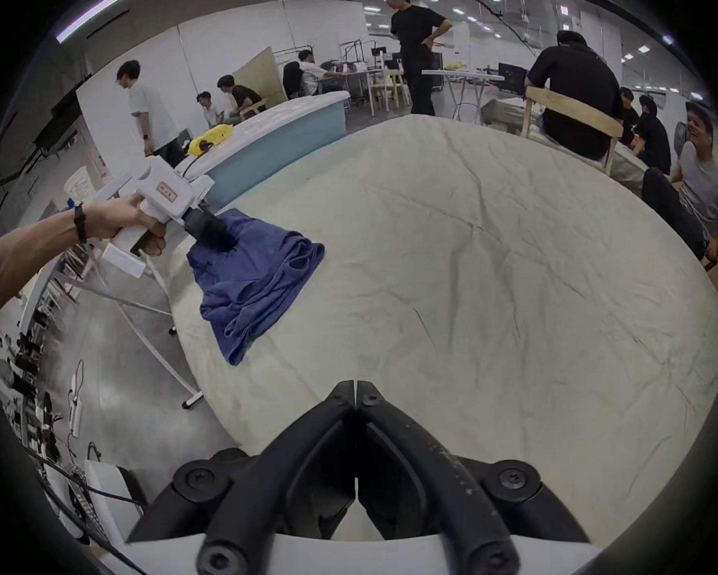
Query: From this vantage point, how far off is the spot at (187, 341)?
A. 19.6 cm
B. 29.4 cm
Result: B. 29.4 cm
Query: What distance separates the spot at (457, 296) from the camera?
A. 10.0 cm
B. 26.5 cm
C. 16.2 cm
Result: B. 26.5 cm
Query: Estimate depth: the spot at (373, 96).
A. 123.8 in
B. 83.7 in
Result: A. 123.8 in
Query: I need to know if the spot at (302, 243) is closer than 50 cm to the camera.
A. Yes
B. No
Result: A. Yes
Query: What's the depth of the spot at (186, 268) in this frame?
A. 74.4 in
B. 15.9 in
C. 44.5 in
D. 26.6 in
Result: B. 15.9 in
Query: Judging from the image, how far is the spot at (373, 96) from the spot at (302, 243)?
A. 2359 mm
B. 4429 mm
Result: B. 4429 mm
